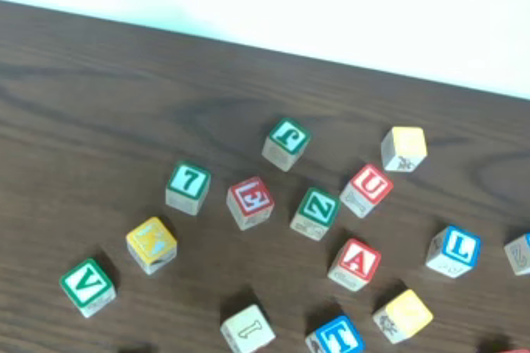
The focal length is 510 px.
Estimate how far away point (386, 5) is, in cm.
46.0
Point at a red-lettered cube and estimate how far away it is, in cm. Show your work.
Location: (355, 263)
Edge pixels: (344, 285), (365, 245)
Apparent size = sqrt((365 - 344)**2 + (285 - 245)**2) = 45 px
True size ~ 3.7 cm
Depth = focal length * true size / apparent size = 510 * 3.7 / 45 = 41.9 cm
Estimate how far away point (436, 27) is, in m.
0.474
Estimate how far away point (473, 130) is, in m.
0.513
